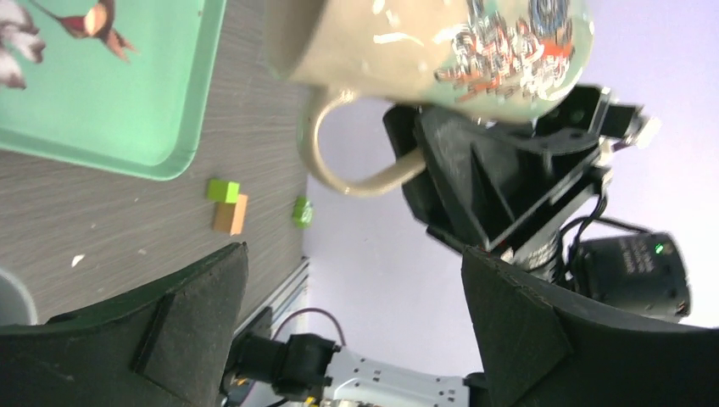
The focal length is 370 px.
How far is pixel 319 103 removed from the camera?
0.473 feet

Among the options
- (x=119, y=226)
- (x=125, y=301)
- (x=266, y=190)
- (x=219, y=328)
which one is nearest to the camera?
(x=125, y=301)

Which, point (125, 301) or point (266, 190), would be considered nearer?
point (125, 301)

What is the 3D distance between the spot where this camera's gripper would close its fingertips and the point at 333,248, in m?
0.677

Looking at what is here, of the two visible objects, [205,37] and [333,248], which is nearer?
[205,37]

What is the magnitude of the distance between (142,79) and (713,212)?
0.900 meters

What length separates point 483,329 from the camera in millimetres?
121

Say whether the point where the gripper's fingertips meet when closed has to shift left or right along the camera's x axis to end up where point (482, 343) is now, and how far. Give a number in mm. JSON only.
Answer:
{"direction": "right", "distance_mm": 44}

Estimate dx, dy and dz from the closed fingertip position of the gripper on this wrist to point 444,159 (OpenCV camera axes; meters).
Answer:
(0.044, -0.040, 0.027)

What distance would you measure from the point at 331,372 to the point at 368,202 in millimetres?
365

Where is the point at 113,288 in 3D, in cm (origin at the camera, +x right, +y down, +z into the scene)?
(-21.1, 7.1, 31.1)

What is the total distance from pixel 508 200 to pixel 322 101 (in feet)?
0.398

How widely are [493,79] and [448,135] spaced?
0.106ft

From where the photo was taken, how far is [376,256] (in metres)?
0.803

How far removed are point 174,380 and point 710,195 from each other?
879 mm

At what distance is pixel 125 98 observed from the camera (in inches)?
11.38

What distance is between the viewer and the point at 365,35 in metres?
0.122

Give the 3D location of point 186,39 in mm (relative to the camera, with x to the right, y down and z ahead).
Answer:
(-165, -159, 346)

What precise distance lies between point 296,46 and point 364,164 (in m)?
0.632

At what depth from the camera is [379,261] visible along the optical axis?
80.5cm

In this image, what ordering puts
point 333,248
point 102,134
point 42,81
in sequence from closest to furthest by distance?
1. point 42,81
2. point 102,134
3. point 333,248

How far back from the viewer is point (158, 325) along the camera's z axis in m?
0.083

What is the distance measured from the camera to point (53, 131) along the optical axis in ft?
0.783

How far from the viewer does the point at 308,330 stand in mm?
884

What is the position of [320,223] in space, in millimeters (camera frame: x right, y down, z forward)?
(-84, 39, 810)

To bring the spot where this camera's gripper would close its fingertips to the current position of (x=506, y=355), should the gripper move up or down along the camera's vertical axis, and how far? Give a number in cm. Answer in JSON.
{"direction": "down", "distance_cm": 2.4}

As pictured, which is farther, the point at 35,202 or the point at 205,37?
the point at 205,37
